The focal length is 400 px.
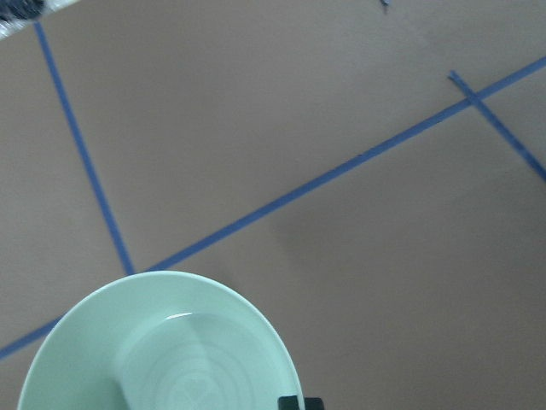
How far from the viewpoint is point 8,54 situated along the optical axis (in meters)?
0.57

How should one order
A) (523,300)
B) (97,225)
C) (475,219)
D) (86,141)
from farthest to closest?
(86,141) → (97,225) → (475,219) → (523,300)

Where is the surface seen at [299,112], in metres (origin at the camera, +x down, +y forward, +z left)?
(-0.107, 0.448, -0.030)

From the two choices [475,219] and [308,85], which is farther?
[308,85]

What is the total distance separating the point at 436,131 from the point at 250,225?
0.21 meters

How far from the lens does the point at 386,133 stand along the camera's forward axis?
0.42 meters

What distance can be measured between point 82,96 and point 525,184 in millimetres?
525

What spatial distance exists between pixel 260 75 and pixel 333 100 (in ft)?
0.31

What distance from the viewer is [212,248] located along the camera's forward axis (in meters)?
0.41

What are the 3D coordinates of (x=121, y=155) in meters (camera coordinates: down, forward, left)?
(-0.063, 0.477, 0.182)

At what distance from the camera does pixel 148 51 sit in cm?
52.2

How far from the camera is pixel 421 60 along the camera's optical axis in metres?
0.44

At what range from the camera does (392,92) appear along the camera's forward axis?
1.423ft

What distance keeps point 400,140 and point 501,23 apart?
180mm

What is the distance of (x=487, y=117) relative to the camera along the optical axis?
0.40 meters

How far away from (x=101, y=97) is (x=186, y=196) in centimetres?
19.4

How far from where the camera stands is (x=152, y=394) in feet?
0.67

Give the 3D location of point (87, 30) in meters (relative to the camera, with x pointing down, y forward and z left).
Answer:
(-0.249, 0.557, 0.262)

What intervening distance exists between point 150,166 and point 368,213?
0.830ft

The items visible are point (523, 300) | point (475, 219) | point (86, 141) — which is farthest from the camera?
point (86, 141)

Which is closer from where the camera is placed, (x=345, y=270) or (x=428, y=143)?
(x=345, y=270)

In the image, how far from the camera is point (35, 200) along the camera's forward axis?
1.573 ft
